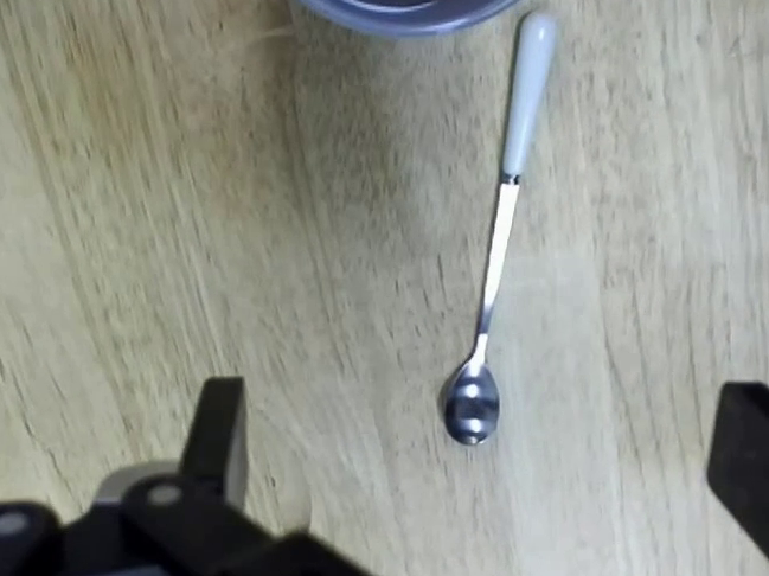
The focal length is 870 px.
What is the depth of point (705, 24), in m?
0.326
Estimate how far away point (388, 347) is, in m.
0.368
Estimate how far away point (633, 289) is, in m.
0.360
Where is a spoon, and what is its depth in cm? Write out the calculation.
Pixel: (467, 398)
Edges: (464, 444), (527, 17)
Apparent span = √((527 − 464)² + (444 − 17)²) = 432 px
Real span ≈ 17.1 cm
Depth = focal length × real span / apparent span = 870 × 17.1 / 432 = 34.4 cm
